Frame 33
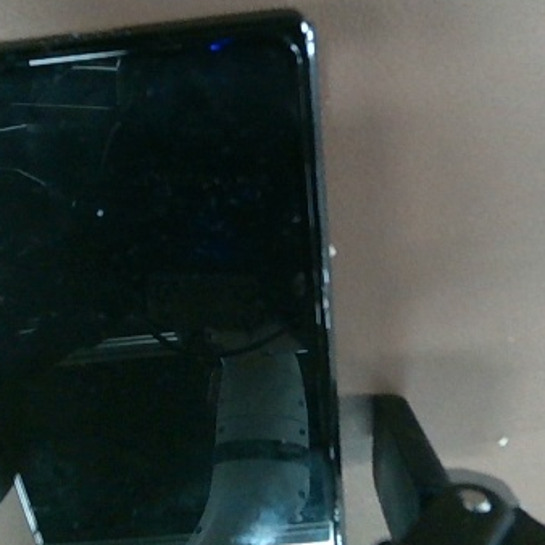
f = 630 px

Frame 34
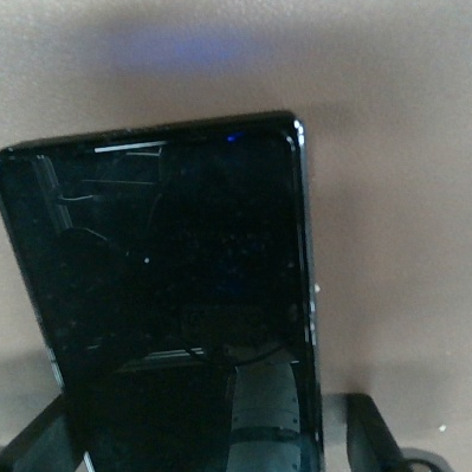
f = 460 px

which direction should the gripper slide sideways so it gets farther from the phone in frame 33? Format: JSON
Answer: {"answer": "right"}
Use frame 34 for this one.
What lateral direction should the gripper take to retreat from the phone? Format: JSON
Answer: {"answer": "right"}
